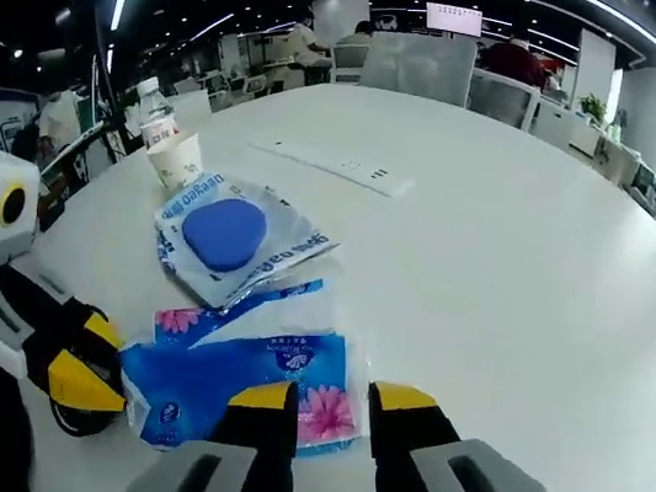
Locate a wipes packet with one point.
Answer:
[235, 239]

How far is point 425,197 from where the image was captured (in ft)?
0.934

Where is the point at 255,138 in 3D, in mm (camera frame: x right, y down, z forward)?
(-141, -213, 468)

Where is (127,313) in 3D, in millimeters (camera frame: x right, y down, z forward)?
(-191, 59, 187)

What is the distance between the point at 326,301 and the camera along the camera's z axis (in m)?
0.189

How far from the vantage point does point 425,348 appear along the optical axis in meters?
0.157

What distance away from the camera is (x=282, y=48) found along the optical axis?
11.780 feet

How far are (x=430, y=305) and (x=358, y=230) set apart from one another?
0.099 metres

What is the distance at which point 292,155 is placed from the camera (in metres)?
0.382

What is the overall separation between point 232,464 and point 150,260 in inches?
10.12

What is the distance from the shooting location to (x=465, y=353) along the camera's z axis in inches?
5.93

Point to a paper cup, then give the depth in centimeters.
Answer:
[179, 161], 26.7 centimeters

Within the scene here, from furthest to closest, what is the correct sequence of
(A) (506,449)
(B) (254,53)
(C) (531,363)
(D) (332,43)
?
(B) (254,53), (D) (332,43), (C) (531,363), (A) (506,449)

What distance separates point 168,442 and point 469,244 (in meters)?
0.286

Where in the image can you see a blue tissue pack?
(239, 374)

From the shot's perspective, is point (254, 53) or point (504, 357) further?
point (254, 53)

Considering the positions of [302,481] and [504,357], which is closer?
[302,481]

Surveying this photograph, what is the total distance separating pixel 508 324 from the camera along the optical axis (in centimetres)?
16.2

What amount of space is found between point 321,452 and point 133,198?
45.9 cm

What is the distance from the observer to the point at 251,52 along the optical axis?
3803 millimetres
